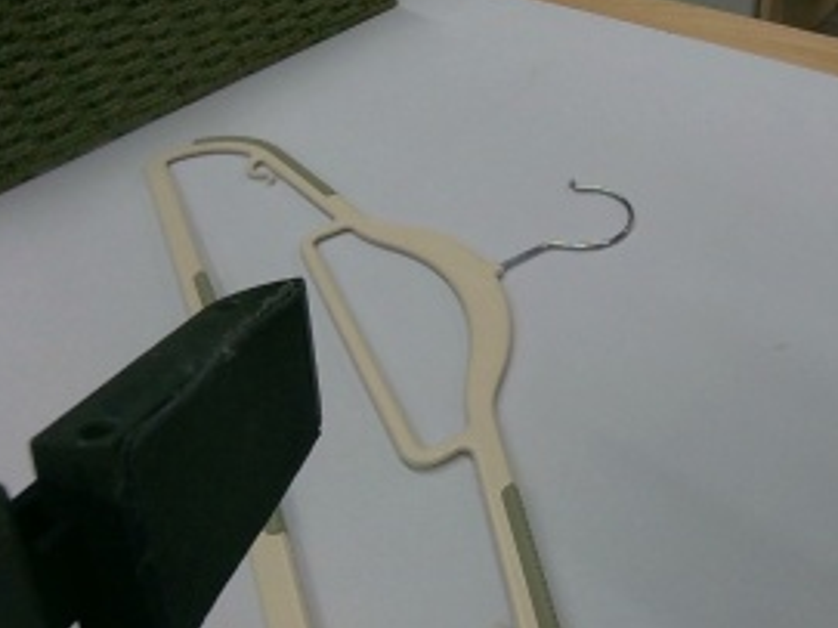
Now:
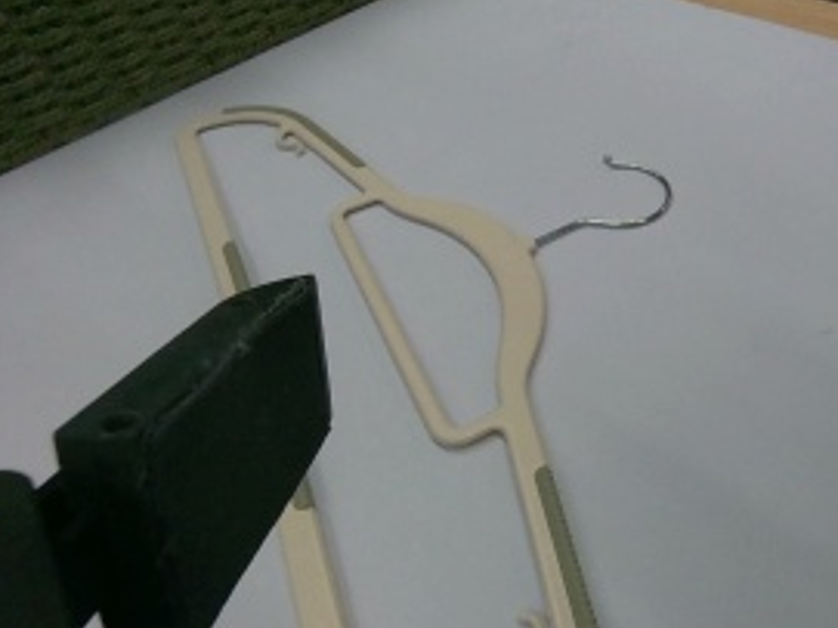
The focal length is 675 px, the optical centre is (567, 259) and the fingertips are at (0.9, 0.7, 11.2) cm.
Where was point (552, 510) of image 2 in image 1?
[519, 526]
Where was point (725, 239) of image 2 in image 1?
[686, 259]
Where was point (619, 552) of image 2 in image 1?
[585, 565]
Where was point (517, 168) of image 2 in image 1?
[485, 194]
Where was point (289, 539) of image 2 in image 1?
[260, 564]
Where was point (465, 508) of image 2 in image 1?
[434, 528]
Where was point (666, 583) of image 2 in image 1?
[631, 594]
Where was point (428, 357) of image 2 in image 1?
[397, 380]
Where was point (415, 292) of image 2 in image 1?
[385, 317]
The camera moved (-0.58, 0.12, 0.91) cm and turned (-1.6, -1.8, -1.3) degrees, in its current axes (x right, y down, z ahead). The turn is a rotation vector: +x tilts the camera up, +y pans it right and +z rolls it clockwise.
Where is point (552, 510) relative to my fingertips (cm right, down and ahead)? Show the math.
In image 1: (519, 526)
Lens distortion: small
Corrected for the turn = (519, 526) rotated by (1.6, 1.8, 1.3) degrees = (535, 503)
Shift in x = 535 − 552 = -17 px
Pixels from centre = 535 − 567 = -32 px
Depth = (focal length × move right − pixels from centre × move ahead) / shift = (675 × (-0.58) − (-32) × 0.91) / (-17) = (-391.5 − (-29.12)) / (-17) = -362.38 / (-17) = 21.3 cm
Right of the camera = (x − centre x) × depth / focal length = (552 − 567) × 21.3 / 675 = -0.5 cm
Down from the camera = (y − centre y) × depth / focal length = (510 − 259) × 21.3 / 675 = 7.9 cm
From the fingertips = (right, down, depth) − fingertips = (-0.5, 7.9, 21.3) − (0.9, 0.7, 11.2) = (-1.4, 7.2, 10.1) cm
If I closed now, would that point be between the fingertips? no
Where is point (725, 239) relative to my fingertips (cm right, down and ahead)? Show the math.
In image 1: (686, 259)
Lens distortion: small
Corrected for the turn = (686, 259) rotated by (1.6, 1.8, 1.3) degrees = (708, 243)
Shift in x = 708 − 725 = -17 px
Pixels from centre = 708 − 567 = 141 px
Depth = (focal length × move right − pixels from centre × move ahead) / shift = (675 × (-0.58) − 141 × 0.91) / (-17) = (-391.5 − 128.31) / (-17) = -519.81 / (-17) = 30.6 cm
Right of the camera = (x − centre x) × depth / focal length = (725 − 567) × 30.6 / 675 = 7.2 cm
Down from the camera = (y − centre y) × depth / focal length = (239 − 259) × 30.6 / 675 = -0.9 cm
From the fingertips = (right, down, depth) − fingertips = (7.2, -0.9, 30.6) − (0.9, 0.7, 11.2) = (6.3, -1.6, 19.4) cm
If I closed now, would that point be between the fingertips? no
